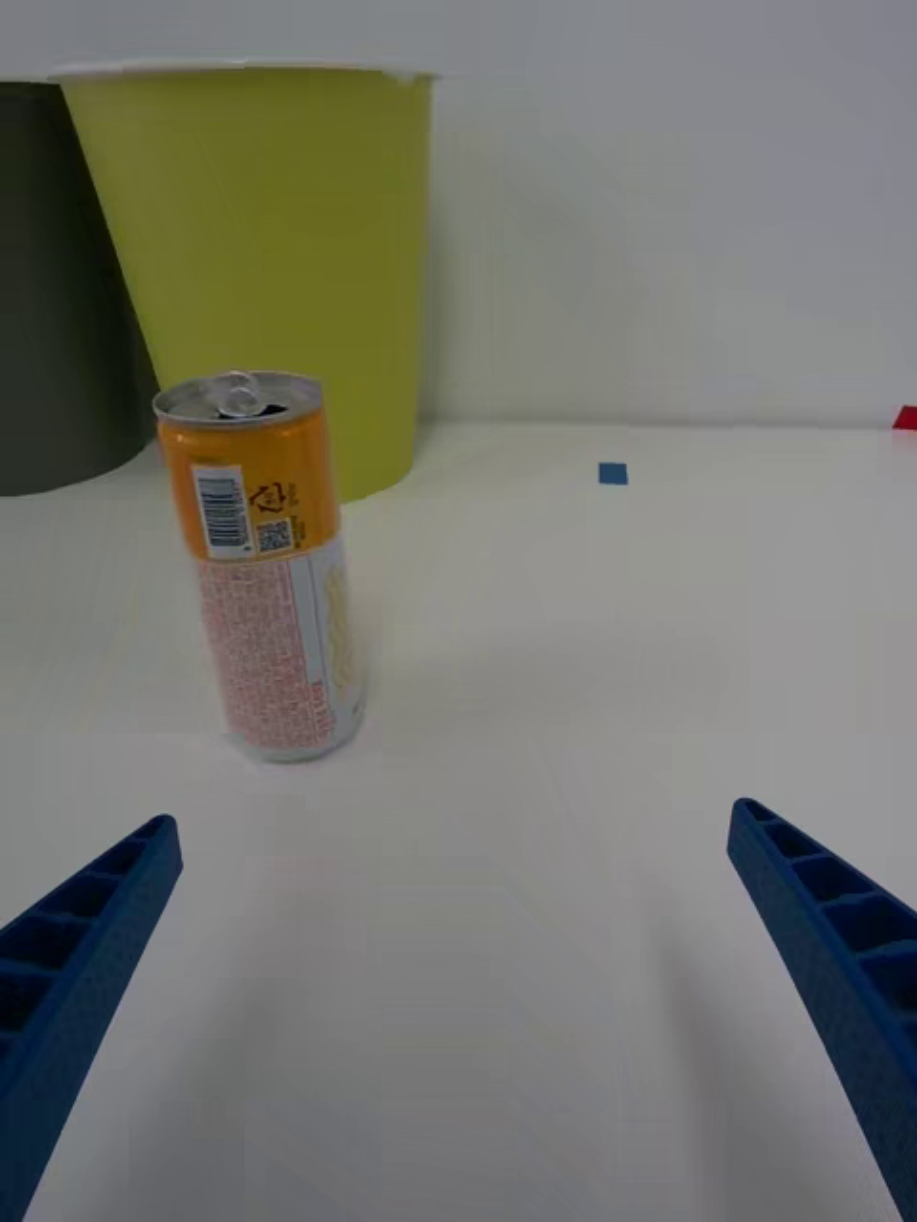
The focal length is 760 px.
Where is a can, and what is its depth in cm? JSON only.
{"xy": [268, 566], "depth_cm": 23.3}
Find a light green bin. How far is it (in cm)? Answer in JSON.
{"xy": [256, 249], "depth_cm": 37.8}
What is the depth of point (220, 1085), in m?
0.187
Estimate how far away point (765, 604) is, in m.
0.374
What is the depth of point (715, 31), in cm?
46.1
